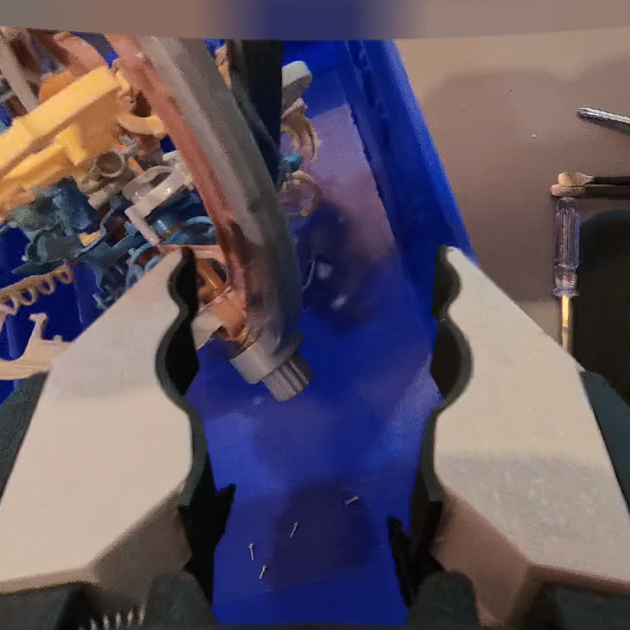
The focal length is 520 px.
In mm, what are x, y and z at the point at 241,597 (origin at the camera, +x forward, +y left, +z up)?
(253, 36, -134)

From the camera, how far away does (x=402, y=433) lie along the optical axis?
254 millimetres

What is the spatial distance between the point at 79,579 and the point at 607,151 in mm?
290

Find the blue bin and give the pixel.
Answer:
(394, 155)

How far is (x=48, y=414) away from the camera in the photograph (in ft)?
0.27

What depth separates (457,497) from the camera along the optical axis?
70 millimetres

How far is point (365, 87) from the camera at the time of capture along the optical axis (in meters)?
0.23

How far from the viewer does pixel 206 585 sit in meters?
0.25

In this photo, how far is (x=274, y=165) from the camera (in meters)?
0.14

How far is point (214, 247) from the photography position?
0.16 meters

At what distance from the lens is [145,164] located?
15.0cm

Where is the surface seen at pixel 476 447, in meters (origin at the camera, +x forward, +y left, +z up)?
(0.077, -0.024, -0.019)
